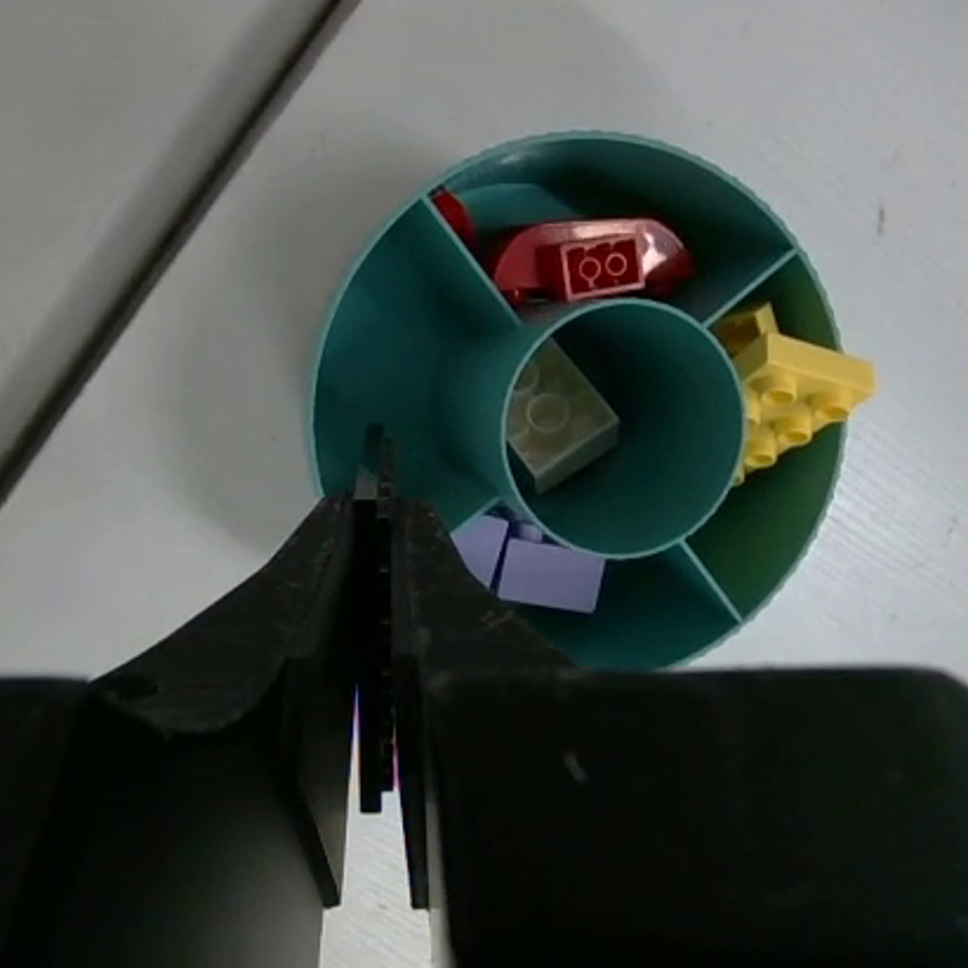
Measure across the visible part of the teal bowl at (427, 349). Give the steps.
Physical size ≈ 15.2 cm
Edge pixels: (376, 235), (816, 526)
Size in pixels = sqrt((816 - 376)^2 + (526 - 235)^2) = 528 px
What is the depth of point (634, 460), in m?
0.271
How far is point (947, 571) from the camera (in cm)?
37.1
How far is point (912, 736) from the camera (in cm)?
3.3
